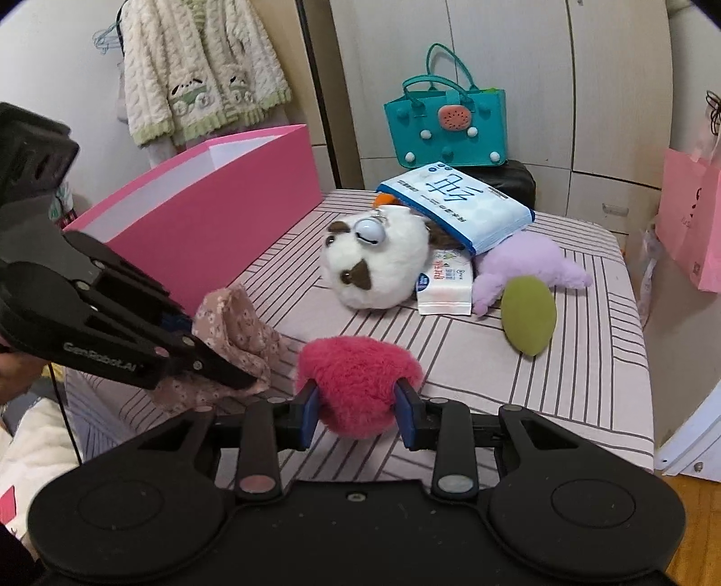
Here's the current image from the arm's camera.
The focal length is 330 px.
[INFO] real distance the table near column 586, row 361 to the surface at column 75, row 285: 11.7 inches
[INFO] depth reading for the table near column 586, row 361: 7.3 inches
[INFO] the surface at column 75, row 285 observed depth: 4.6 inches
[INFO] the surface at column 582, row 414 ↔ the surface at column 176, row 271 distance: 12.5 inches
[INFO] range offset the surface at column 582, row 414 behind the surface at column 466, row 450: 3.6 inches
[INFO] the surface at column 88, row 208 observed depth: 42.1 inches
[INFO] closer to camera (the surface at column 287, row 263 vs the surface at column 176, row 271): the surface at column 176, row 271
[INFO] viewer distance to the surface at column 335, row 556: 1.6 inches
